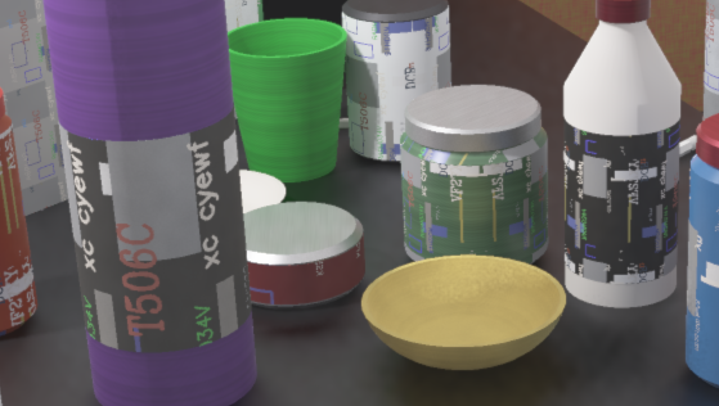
distance from camera to the point at (296,145) (cm)? Round it. Answer: 114 cm
how far is the bottle @ (621,159) from the point at (259,34) in real life
Give it in cm. Round it. Answer: 35 cm
How far does the point at (296,145) sit from the point at (184,67) (cm)? Round it. Answer: 34 cm
Guess how far the bottle @ (621,159) is from the lens. Give it in cm. Round it. Answer: 92 cm
Is the point at (304,276) more distant from the camera than 200 cm? Answer: no
I need the actual distance from the point at (597,3) to the point at (35,172), not the on-screen one. Give it in cm. Round it. Answer: 41 cm
